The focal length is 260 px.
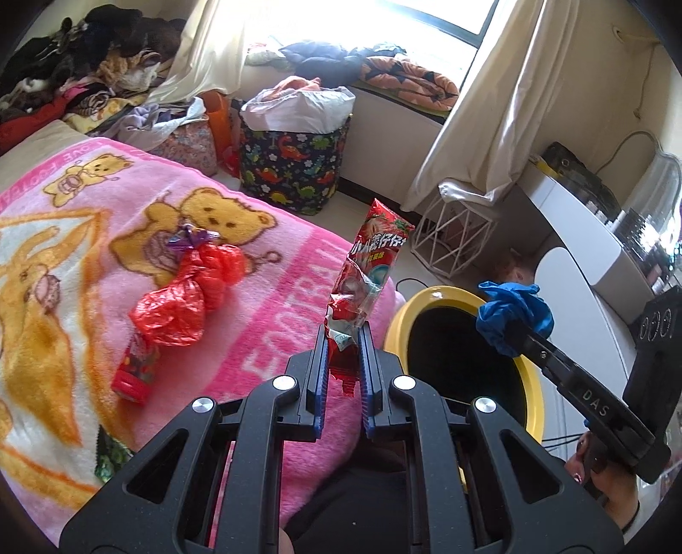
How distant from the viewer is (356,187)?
151.0 centimetres

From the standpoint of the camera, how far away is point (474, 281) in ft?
4.424

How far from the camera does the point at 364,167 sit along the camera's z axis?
4.650 feet

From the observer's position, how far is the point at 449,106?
1.065 metres

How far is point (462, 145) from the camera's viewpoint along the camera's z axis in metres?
1.048

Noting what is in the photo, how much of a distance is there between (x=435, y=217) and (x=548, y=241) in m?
0.744

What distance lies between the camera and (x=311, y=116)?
0.930 meters

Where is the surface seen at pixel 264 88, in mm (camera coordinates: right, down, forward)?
(-465, -1118, 1277)

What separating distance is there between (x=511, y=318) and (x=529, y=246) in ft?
4.912

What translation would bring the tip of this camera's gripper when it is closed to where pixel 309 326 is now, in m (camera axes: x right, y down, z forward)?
(-0.033, 0.025, 0.147)

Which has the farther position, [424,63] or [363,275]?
[424,63]

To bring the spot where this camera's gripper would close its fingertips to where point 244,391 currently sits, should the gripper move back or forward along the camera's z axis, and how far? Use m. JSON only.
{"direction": "forward", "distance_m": 0.070}

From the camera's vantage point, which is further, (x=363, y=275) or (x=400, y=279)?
(x=400, y=279)

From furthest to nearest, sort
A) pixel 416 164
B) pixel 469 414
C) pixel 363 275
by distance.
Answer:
pixel 416 164
pixel 363 275
pixel 469 414

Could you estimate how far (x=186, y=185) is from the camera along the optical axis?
1.161ft

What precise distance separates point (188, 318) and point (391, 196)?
4.719 ft

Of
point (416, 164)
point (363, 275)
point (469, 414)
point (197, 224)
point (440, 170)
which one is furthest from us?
point (416, 164)

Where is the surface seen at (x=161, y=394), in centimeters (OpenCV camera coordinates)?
(-15.1, 10.4, 16.5)

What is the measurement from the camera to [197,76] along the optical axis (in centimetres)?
104.3

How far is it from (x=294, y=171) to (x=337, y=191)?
48.8 cm

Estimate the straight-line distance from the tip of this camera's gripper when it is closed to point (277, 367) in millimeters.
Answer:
129

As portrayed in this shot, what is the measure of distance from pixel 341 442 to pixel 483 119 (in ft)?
4.258

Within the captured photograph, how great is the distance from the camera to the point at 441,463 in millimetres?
46

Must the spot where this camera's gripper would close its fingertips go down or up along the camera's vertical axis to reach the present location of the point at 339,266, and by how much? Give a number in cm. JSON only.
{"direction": "up", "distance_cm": 4.1}

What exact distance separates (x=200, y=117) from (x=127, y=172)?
98.6 centimetres

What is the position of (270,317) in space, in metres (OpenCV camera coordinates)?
(-0.074, 0.049, 0.269)

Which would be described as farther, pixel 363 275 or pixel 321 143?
pixel 321 143
